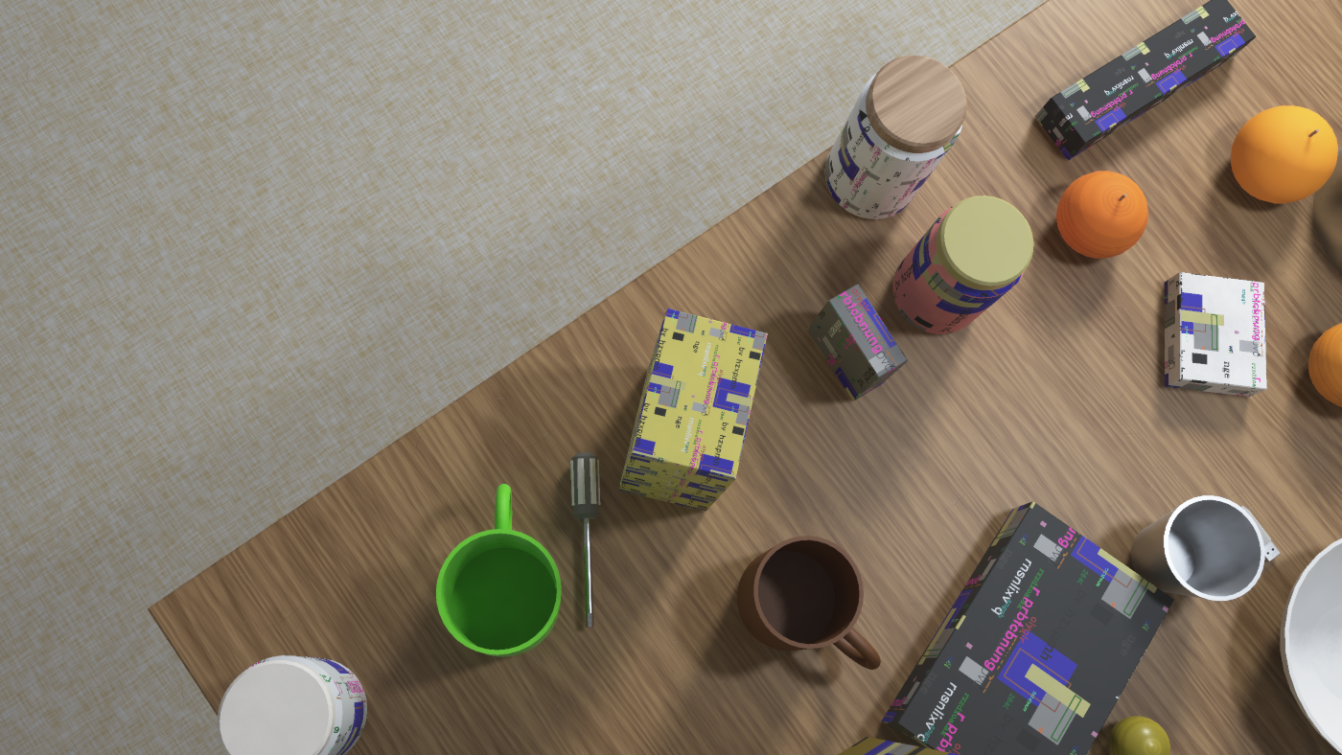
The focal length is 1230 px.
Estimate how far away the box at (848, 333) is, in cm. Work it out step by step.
True span ≈ 7.1 cm
Endpoints: (828, 301), (881, 382)
Span in the image = sqrt((881 - 828)^2 + (382 - 301)^2) = 97 px
Depth = focal length * true span / span in the image = 1230 * 7.1 / 97 = 90.0 cm
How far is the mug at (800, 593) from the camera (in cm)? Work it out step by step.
True span ≈ 8.7 cm
Endpoints: (740, 580), (861, 607)
Span in the image = sqrt((861 - 740)^2 + (607 - 580)^2) = 124 px
Depth = focal length * true span / span in the image = 1230 * 8.7 / 124 = 86.3 cm
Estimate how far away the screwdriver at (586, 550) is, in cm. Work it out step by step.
True span ≈ 12.8 cm
Endpoints: (584, 452), (589, 626)
Span in the image = sqrt((589 - 584)^2 + (626 - 452)^2) = 174 px
Depth = focal length * true span / span in the image = 1230 * 12.8 / 174 = 90.5 cm
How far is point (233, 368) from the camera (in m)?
1.80
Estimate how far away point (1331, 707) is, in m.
0.94
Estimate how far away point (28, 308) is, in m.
1.80
